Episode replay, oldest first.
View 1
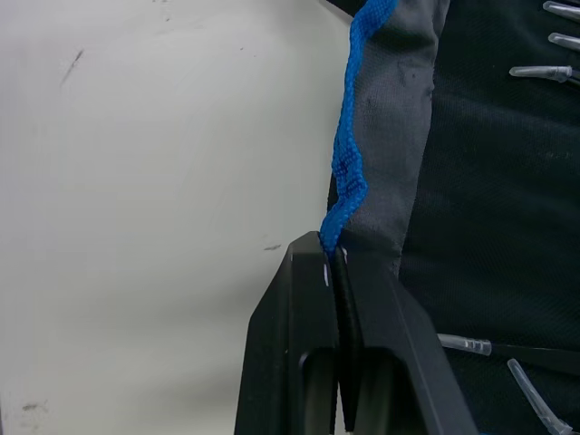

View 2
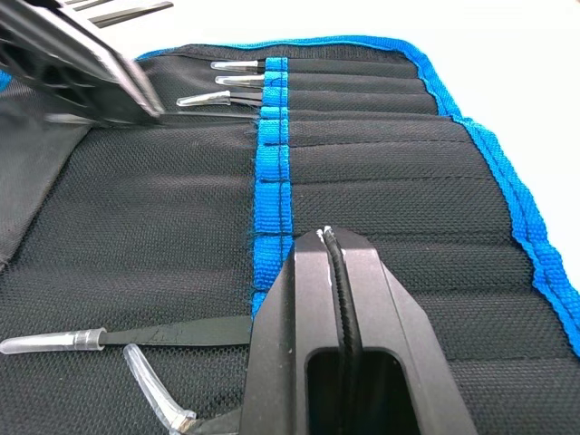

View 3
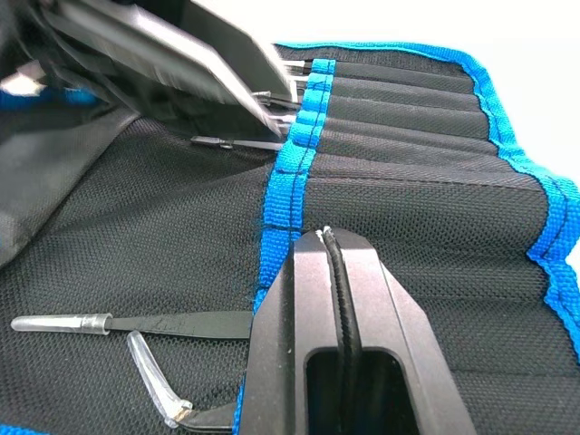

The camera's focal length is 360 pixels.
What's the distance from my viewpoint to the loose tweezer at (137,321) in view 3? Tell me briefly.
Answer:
Approximately 9.8 centimetres.
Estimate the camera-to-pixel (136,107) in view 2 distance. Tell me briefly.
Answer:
Roughly 14.6 centimetres from the viewpoint.
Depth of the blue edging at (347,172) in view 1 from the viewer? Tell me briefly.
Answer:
The camera is 9.7 centimetres from the blue edging at (347,172) in view 1.
